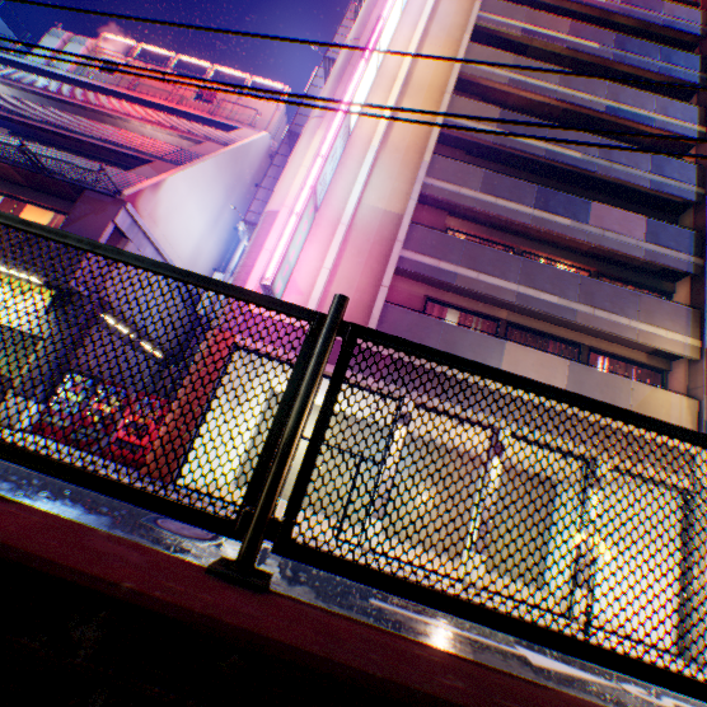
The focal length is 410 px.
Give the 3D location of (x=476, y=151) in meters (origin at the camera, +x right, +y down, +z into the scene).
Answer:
(5.01, -8.25, 16.05)

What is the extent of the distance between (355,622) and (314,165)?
41.8 ft

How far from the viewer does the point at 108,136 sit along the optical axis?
53.2ft

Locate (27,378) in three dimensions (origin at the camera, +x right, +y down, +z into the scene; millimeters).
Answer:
(-9282, 663, 11871)

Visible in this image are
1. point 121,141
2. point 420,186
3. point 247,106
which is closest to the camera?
point 420,186

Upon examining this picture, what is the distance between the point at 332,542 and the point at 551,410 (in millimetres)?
7360

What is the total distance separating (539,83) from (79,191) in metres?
17.6

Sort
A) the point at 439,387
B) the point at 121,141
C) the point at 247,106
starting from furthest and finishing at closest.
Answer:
the point at 247,106, the point at 121,141, the point at 439,387

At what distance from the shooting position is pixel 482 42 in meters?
17.8

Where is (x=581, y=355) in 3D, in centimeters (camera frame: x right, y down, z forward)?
(803, 3, 1412)

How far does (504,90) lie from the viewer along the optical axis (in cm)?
1637

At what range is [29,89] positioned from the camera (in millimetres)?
18738

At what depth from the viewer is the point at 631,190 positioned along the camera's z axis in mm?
15423

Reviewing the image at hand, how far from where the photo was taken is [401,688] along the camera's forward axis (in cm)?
122

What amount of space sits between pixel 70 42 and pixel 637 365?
3340 cm

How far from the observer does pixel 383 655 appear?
4.54ft

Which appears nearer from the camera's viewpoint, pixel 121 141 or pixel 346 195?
pixel 346 195

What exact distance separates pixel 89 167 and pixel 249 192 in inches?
337

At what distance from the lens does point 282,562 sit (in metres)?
7.79

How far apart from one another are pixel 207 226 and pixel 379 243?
8989mm

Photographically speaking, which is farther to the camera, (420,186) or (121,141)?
(121,141)

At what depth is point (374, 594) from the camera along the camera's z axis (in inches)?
303

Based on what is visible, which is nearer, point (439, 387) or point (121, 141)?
point (439, 387)
